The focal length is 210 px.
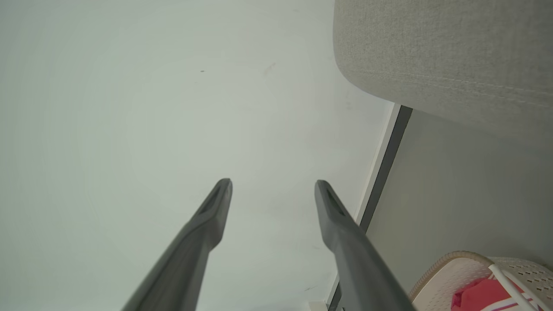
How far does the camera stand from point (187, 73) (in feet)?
1.688

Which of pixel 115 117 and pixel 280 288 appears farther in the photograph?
pixel 280 288

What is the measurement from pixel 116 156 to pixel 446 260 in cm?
81.5

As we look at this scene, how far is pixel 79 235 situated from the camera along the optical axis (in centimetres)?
71.4

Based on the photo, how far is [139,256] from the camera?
790mm

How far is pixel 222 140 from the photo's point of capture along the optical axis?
0.607 metres

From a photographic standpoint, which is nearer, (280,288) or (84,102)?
(84,102)

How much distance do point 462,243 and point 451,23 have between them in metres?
0.518

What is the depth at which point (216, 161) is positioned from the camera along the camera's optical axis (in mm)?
637

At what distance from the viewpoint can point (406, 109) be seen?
60.9cm

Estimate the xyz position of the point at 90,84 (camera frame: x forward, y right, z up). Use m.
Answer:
(0.503, -0.449, 0.218)

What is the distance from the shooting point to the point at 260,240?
0.811m

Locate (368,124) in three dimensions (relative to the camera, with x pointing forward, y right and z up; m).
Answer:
(0.628, 0.285, 0.148)

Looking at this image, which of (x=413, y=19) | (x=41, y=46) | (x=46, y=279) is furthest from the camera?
(x=46, y=279)

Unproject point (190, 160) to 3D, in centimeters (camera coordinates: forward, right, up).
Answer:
(62.8, -24.8, 3.7)

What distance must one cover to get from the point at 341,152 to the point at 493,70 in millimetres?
536

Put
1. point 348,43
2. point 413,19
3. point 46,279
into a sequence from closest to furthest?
point 413,19
point 348,43
point 46,279

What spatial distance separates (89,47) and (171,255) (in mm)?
642

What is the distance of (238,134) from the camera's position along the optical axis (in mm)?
602

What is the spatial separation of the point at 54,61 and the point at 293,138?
61.8cm

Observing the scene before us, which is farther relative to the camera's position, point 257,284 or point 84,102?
point 257,284

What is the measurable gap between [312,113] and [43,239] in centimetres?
100.6

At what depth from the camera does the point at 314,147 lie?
64.6 centimetres
